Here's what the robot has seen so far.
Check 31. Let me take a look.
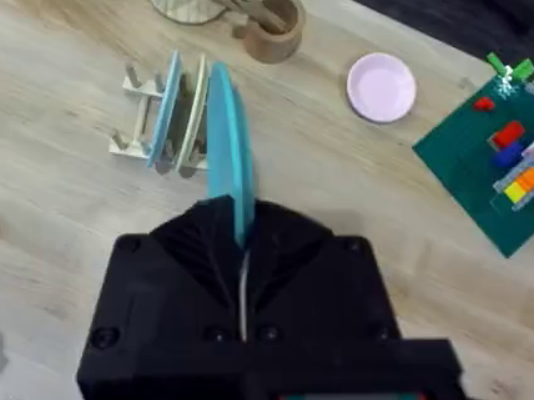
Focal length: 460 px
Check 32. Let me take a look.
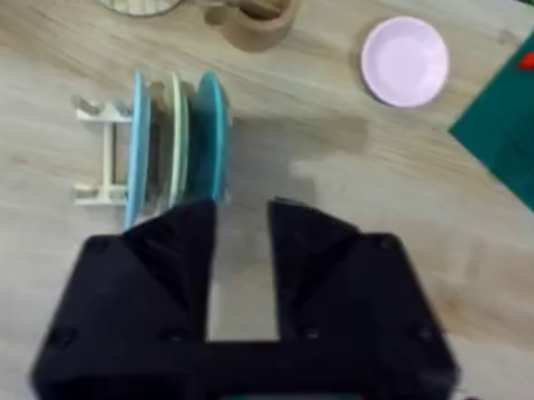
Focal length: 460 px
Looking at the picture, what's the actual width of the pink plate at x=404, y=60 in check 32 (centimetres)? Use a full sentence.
The true width of the pink plate at x=404, y=60 in check 32 is 8.0 centimeters.
